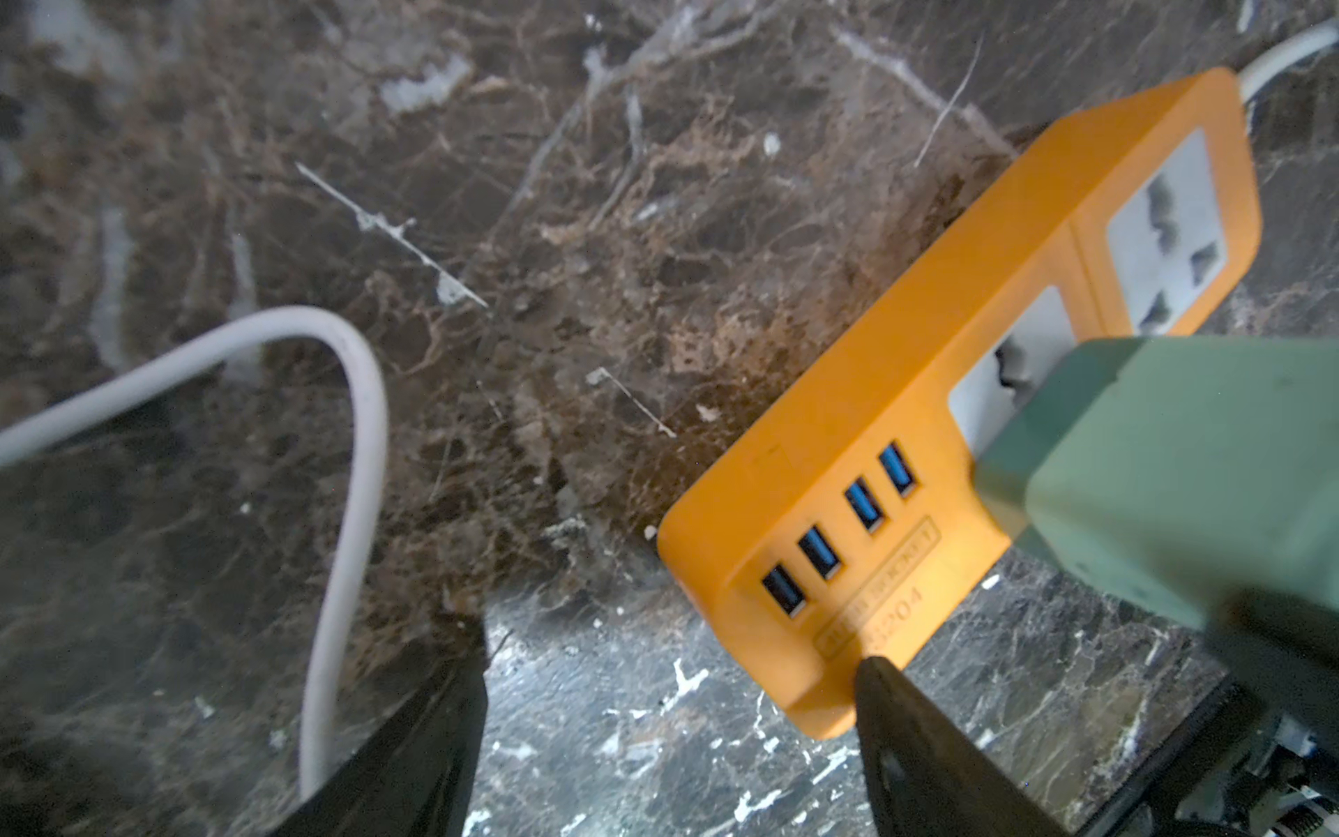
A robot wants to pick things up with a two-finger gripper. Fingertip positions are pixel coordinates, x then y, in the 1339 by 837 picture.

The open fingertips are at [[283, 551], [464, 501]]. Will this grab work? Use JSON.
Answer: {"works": true}

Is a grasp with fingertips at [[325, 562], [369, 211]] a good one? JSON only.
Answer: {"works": false, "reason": "finger_hits_object"}

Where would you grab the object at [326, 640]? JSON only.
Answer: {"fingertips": [[259, 538], [493, 445]]}

